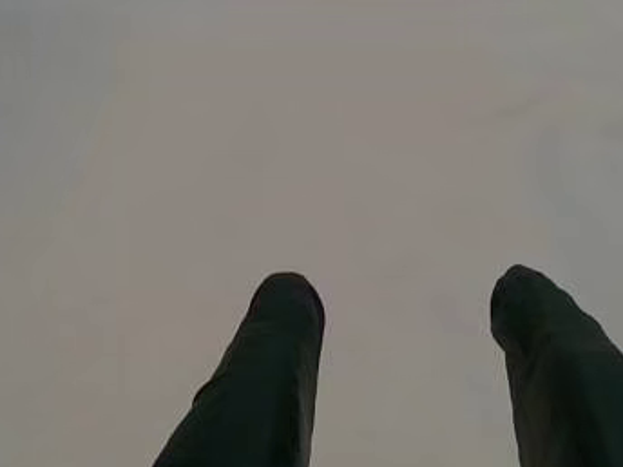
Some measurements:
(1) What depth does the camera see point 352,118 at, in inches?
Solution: About 16.6 in.
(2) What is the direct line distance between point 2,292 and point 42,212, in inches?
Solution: About 2.3 in.
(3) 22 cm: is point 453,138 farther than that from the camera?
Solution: Yes.
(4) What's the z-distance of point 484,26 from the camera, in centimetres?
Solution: About 47.9 cm.
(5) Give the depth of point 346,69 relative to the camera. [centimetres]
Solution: About 46.4 cm.
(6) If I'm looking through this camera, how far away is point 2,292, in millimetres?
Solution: About 360 mm.
